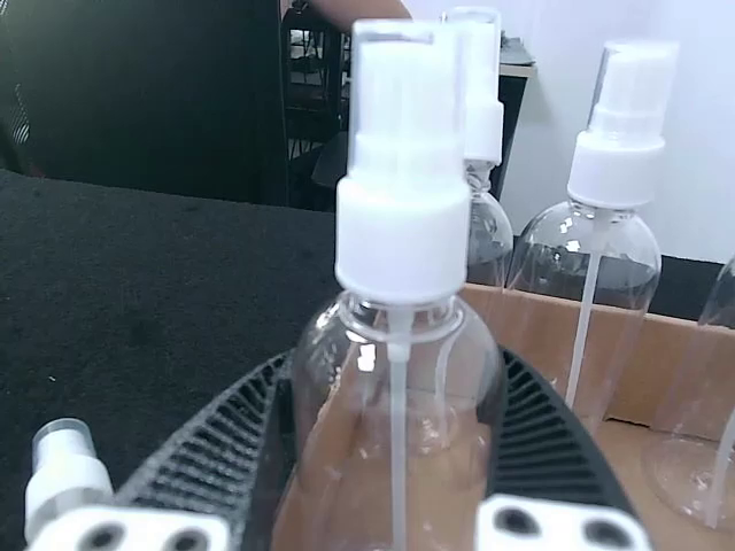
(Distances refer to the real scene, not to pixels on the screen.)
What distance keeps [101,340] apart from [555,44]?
50.71 inches

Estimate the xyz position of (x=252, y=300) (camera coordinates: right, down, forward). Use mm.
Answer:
(-51, 14, 243)

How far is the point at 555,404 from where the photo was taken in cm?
10.0

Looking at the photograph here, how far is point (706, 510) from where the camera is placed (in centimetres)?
16.4

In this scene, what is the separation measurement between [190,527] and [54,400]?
14.6cm

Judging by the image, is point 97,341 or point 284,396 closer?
point 284,396

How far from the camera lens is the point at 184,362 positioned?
0.209m

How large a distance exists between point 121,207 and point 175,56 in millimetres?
290

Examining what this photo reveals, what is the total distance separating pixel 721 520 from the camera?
0.161 metres

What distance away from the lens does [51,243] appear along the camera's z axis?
27.3 centimetres

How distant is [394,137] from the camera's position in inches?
3.09

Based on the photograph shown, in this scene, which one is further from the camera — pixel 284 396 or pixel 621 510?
pixel 284 396

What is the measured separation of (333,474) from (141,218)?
237 millimetres

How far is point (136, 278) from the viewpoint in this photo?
253 millimetres

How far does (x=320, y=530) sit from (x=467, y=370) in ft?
0.157

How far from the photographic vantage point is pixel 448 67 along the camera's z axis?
0.075 m

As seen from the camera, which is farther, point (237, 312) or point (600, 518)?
point (237, 312)

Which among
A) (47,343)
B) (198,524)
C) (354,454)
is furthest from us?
(47,343)

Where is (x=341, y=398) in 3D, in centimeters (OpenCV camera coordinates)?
(-0.4, 2.5, 10.0)

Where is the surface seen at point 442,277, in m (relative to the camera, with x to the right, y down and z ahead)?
(0.014, 0.001, 0.089)

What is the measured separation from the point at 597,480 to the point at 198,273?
0.212 metres

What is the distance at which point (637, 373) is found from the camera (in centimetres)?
18.7

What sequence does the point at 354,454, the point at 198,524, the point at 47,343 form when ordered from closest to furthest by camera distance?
the point at 198,524 → the point at 354,454 → the point at 47,343
